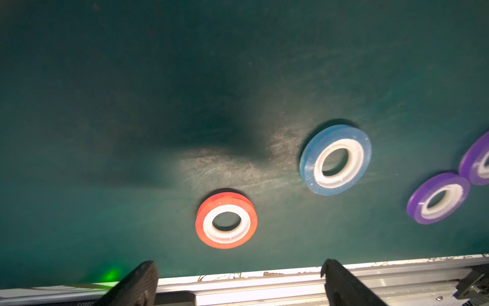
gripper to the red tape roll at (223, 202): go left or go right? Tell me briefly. I'd say left.
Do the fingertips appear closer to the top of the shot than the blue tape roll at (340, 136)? Nope.
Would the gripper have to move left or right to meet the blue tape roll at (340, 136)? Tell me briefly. From what I can see, right.
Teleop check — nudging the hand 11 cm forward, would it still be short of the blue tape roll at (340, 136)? nope
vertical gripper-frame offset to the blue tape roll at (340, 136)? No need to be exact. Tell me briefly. Moving 5 cm up aligns it.
